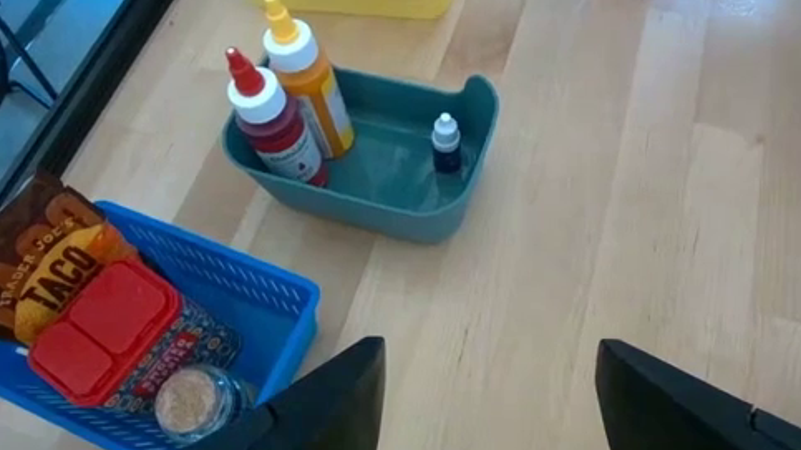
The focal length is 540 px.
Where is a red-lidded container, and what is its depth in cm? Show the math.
Pixel: (133, 331)
Opposite edges: (87, 405), (181, 294)
Apparent span = √((181 − 87)² + (405 − 294)²) = 145 px
True span ≈ 6.4 cm
Distance = focal length × true span / apparent span = 540 × 6.4 / 145 = 23.8 cm
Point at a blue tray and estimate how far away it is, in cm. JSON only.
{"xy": [252, 294], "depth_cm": 32.4}
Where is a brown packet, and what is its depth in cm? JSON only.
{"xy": [45, 244], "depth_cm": 25.1}
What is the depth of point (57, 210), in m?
0.249
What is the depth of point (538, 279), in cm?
33.7
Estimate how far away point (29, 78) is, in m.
1.502
